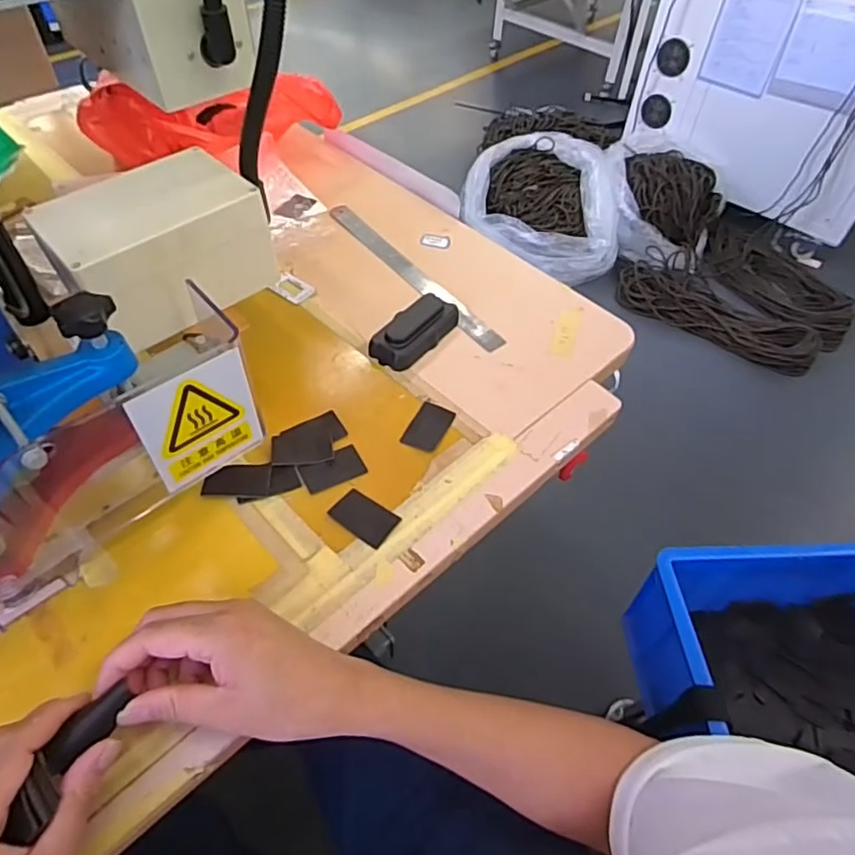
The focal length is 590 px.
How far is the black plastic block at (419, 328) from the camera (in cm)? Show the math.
Opposite edges: (379, 364), (447, 302)
True size ≈ 9.8 cm
Size in the image = sqrt((447 - 379)^2 + (364 - 302)^2) = 92 px
Distance from the camera = focal length * true size / size in the image = 590 * 9.8 / 92 = 62.8 cm
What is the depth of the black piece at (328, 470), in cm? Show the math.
Opposite edges: (302, 484), (361, 457)
True size ≈ 5.8 cm
Size in the image = sqrt((361 - 302)^2 + (484 - 457)^2) = 65 px
Distance from the camera = focal length * true size / size in the image = 590 * 5.8 / 65 = 52.6 cm
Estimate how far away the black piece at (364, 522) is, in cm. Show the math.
Opposite edges: (337, 501), (389, 535)
True size ≈ 5.2 cm
Size in the image = sqrt((389 - 337)^2 + (535 - 501)^2) = 62 px
Distance from the camera = focal length * true size / size in the image = 590 * 5.2 / 62 = 49.5 cm
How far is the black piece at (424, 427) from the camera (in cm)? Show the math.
Opposite edges: (441, 406), (415, 449)
True size ≈ 4.8 cm
Size in the image = sqrt((441 - 415)^2 + (449 - 406)^2) = 50 px
Distance from the camera = focal length * true size / size in the image = 590 * 4.8 / 50 = 56.6 cm
